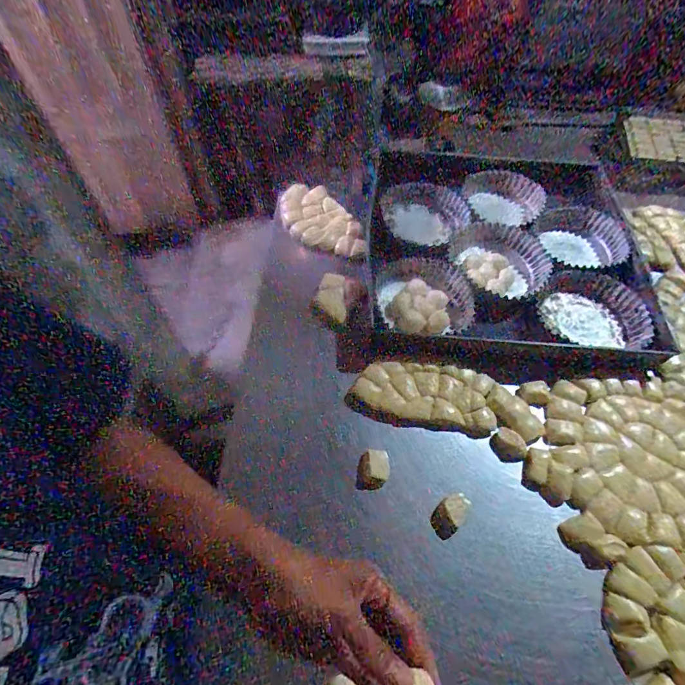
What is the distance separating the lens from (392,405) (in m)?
0.580

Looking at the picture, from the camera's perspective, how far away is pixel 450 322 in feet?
2.111

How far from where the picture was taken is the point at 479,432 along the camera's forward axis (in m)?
0.572

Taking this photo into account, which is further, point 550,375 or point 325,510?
point 550,375

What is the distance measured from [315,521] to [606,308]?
58.7 cm

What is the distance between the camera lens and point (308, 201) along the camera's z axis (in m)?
0.806

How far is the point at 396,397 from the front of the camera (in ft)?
1.914

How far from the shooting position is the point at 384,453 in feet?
1.812

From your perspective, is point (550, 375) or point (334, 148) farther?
point (334, 148)

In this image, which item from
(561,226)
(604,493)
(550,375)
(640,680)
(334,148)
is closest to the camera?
(640,680)

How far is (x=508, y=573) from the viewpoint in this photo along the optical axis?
0.492 metres

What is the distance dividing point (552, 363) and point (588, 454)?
0.137 m

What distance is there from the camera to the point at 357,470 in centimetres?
52.7

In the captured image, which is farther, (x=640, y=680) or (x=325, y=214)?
(x=325, y=214)

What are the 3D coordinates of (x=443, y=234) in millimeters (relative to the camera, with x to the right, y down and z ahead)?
(196, -209, 779)

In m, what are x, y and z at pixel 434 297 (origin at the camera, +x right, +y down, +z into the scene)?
(0.153, -0.075, 0.665)

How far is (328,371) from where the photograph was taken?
0.584m

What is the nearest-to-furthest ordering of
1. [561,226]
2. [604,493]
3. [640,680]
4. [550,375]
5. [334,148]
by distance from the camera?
[640,680]
[604,493]
[550,375]
[334,148]
[561,226]

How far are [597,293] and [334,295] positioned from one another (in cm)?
45.0

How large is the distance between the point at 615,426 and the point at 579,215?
431 millimetres

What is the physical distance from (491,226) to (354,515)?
56.4cm

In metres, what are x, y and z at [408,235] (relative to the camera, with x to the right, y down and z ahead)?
(0.138, -0.224, 0.842)

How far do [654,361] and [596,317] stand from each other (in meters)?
0.107
